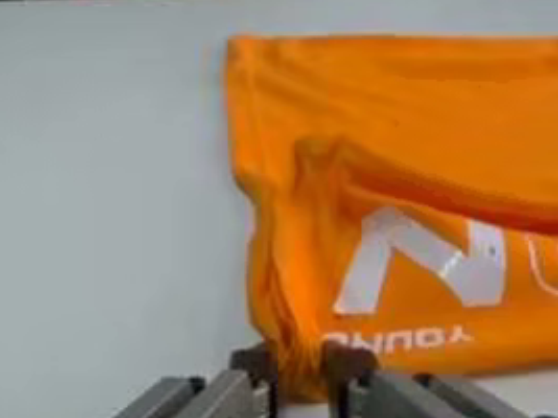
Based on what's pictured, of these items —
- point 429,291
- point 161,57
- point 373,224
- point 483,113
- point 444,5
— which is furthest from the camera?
point 444,5

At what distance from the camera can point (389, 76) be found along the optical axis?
1.451 feet

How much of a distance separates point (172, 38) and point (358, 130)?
0.199m

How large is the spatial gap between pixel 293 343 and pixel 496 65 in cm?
27.3

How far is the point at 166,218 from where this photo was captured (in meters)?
0.309

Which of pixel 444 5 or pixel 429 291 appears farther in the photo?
pixel 444 5

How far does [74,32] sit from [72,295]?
0.318 metres

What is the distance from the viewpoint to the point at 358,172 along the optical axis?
0.296 m

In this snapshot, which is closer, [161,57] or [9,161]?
[9,161]

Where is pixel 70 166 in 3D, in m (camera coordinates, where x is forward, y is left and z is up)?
(0.349, 0.107, 0.022)

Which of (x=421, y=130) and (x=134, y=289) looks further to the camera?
(x=421, y=130)

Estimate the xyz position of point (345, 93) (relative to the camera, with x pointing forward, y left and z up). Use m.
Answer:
(0.418, -0.041, 0.071)

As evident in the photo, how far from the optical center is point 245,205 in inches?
12.55

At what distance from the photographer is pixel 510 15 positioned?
0.555 metres

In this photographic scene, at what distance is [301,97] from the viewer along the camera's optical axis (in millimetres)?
406

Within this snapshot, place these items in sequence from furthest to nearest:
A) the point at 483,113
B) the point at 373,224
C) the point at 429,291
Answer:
the point at 483,113 > the point at 373,224 > the point at 429,291

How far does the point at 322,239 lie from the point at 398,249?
1.19 inches

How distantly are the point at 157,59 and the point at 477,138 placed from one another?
228 millimetres

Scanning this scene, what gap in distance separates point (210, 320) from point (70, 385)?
2.12 inches

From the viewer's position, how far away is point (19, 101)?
417 millimetres

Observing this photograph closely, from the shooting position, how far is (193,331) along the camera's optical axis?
0.814 feet

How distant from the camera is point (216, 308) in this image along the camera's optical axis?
0.850 ft

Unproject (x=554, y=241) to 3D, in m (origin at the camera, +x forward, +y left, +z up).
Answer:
(0.280, -0.112, -0.013)
